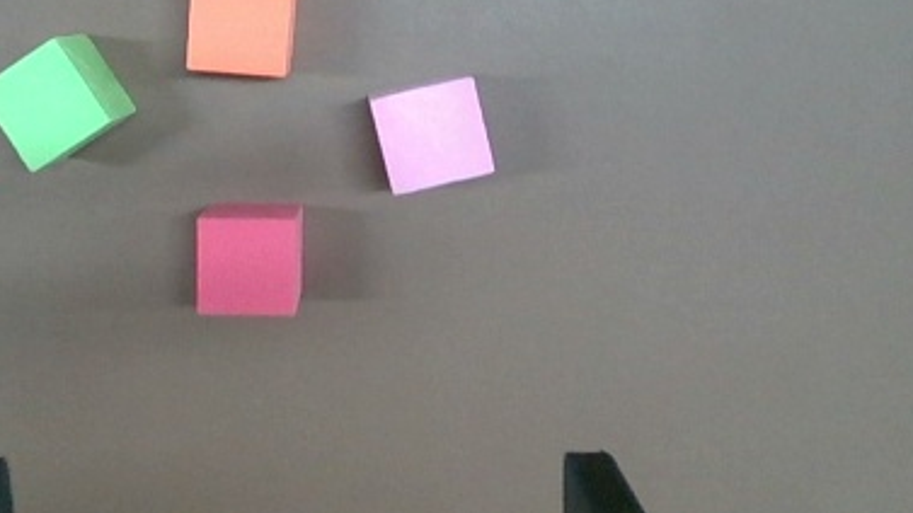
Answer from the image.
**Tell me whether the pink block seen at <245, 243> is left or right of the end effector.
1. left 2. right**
1.

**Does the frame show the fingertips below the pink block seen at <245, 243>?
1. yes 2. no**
1.

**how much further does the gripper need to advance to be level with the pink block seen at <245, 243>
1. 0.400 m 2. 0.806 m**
1.

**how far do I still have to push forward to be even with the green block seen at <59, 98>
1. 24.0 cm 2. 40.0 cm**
2.

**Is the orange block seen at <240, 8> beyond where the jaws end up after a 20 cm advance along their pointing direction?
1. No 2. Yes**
2.

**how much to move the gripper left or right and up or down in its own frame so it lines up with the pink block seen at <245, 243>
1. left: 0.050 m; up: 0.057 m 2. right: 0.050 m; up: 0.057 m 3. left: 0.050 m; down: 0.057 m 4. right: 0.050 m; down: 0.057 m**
3.

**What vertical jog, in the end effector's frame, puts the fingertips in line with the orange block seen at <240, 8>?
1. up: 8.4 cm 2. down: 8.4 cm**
1.

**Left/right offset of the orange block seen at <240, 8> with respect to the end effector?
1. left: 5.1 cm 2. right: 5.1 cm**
1.

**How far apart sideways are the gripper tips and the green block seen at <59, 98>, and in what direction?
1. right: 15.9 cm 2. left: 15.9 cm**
2.

